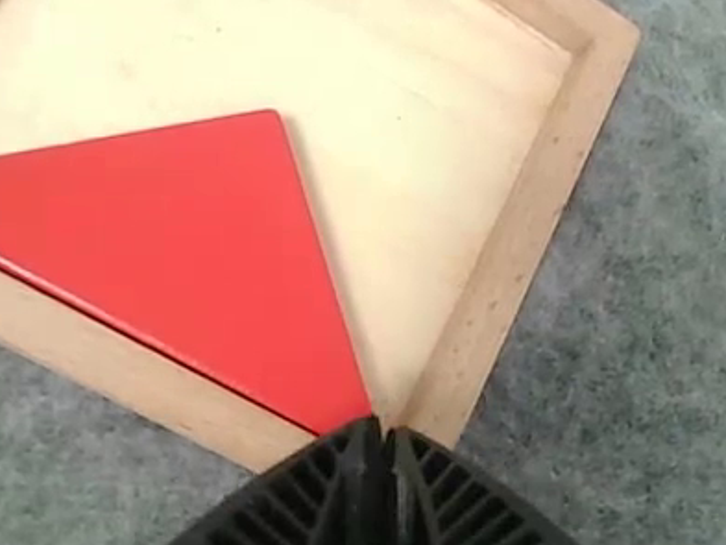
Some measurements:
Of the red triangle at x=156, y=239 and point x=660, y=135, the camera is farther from point x=660, y=135.
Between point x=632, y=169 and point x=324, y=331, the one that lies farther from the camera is point x=632, y=169.
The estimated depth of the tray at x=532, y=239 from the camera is 16.9 cm.
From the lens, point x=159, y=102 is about 16.3 cm away.
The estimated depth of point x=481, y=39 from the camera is 18.2 cm.
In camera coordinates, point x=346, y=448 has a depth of 12.7 cm.
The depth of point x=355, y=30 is 17.6 cm.
